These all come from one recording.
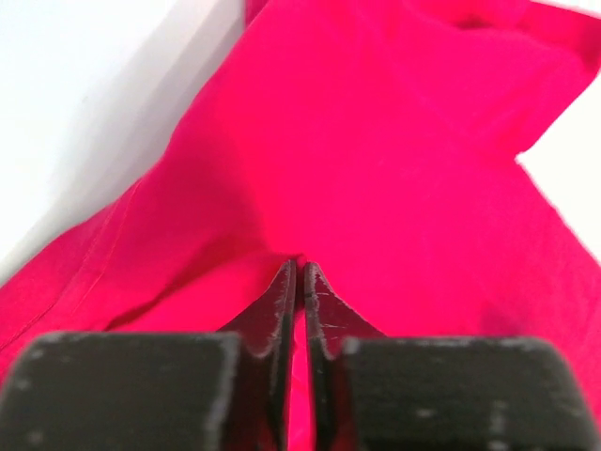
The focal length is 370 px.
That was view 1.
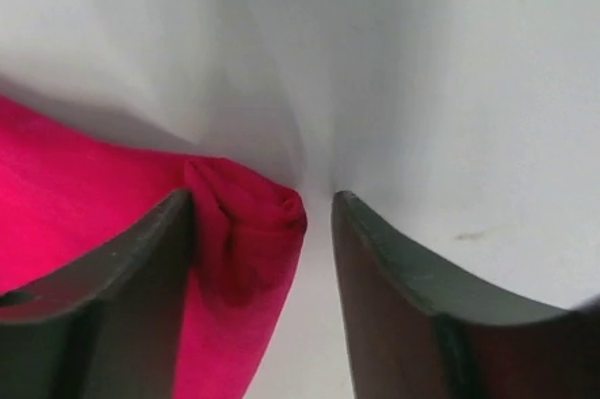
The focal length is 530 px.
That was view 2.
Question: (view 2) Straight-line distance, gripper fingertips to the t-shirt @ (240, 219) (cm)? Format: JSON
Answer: {"value_cm": 0.8}

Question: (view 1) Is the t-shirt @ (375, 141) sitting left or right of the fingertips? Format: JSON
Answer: {"value": "right"}

